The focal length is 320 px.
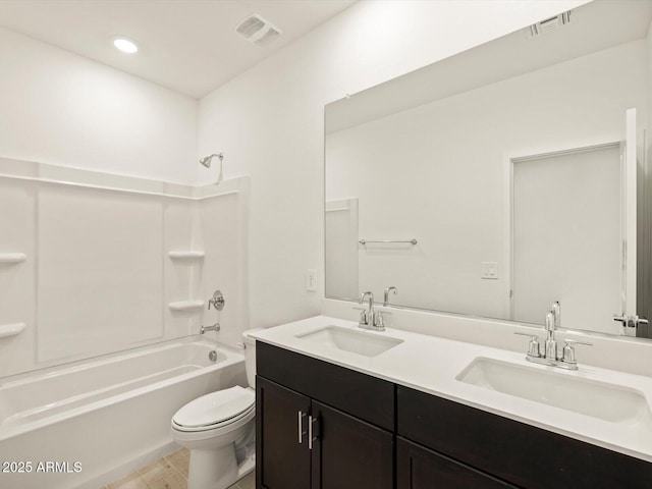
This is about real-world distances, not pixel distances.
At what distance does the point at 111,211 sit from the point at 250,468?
2.05m

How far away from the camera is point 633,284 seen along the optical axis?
1.11 meters

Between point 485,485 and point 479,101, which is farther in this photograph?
point 479,101

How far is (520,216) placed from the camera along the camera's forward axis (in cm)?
131

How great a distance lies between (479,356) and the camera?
1222mm

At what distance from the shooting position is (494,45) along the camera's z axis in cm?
138

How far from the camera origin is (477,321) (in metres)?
1.39

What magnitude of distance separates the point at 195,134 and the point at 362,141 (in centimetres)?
191

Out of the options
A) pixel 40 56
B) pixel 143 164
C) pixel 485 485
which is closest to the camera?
pixel 485 485

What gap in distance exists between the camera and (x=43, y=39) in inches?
84.4

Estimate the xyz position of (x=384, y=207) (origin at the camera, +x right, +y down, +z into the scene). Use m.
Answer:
(0.31, -0.20, 1.73)

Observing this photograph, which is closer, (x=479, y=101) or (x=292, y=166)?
(x=479, y=101)

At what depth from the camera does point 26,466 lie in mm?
1581

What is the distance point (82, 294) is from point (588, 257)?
116 inches

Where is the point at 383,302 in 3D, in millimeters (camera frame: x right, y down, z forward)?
(305, 305, 1718)

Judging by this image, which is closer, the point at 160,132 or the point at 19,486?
the point at 19,486

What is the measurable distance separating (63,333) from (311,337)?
1832 mm

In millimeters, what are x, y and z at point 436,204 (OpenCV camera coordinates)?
(530, -193, 1551)

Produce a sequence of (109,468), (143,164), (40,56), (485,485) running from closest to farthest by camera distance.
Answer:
(485,485) < (109,468) < (40,56) < (143,164)

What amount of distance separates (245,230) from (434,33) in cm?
173

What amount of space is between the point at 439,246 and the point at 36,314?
254cm

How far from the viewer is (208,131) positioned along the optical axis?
290 centimetres

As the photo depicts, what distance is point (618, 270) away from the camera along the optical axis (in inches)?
44.4
